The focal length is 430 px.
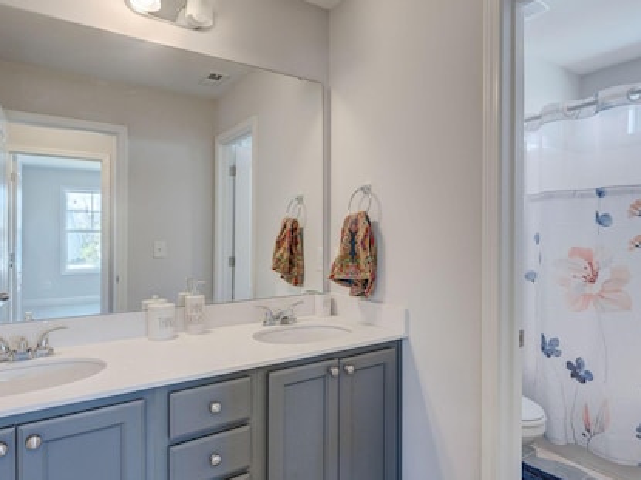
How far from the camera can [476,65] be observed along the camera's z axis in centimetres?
145

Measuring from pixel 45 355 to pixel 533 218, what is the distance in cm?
243

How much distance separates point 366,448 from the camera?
1646 millimetres

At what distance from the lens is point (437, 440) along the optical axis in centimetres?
159

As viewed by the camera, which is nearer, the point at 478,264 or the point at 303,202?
the point at 478,264

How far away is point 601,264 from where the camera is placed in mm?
2138

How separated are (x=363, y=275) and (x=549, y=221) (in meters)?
1.26

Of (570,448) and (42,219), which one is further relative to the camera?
(570,448)

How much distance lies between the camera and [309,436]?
58.9 inches

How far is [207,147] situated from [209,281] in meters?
0.60

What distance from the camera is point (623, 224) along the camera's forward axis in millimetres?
2058

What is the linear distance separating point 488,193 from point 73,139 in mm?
1528

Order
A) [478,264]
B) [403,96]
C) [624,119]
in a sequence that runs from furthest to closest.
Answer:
[624,119], [403,96], [478,264]

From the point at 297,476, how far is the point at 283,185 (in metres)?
1.27

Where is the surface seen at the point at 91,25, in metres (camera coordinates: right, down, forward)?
(-0.84, -0.79, 1.64)

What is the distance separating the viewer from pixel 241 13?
76.7 inches

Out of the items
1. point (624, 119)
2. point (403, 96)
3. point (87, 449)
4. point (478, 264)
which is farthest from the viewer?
point (624, 119)

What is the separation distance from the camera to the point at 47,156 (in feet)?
5.34

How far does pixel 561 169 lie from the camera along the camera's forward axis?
2325 mm

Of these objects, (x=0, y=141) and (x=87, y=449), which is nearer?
(x=87, y=449)

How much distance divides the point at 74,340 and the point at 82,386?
19.5 inches

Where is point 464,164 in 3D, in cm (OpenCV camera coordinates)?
(51, -27, 149)

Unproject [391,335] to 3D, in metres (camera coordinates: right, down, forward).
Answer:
(0.30, 0.39, 1.73)
